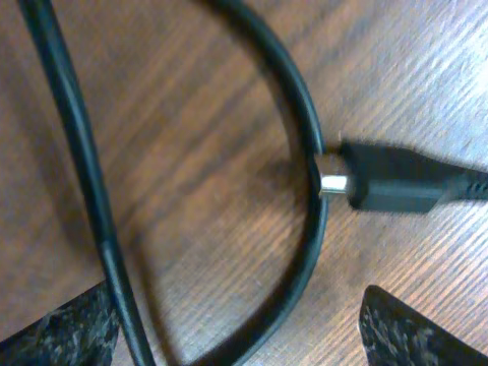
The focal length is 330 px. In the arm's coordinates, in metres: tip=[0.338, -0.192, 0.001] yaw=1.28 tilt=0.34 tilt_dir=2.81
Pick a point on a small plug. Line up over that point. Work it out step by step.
Small plug: at (392, 179)
Going straight down, the gripper lands at: (244, 285)
Error right in the image: about 0.039 m
Error up in the image: about 0.036 m
Image right, in the arm's axes = (cos(yaw), sin(yaw)) = (cos(1.28), sin(1.28)) = (0.287, 0.958)
Image up, in the arm's axes = (-sin(yaw), cos(yaw)) = (-0.958, 0.287)
Move = error right * image right + error up * image up = 0.039 * (0.287, 0.958) + 0.036 * (-0.958, 0.287) = (-0.023, 0.048) m
New position = tip + move = (0.338, -0.192) + (-0.023, 0.048) = (0.315, -0.144) m
Distance to move = sqrt((-0.023)^2 + 0.048^2) = 0.053 m
Already lined up (within 0.02 m)? 0.053 >= 0.02, so no
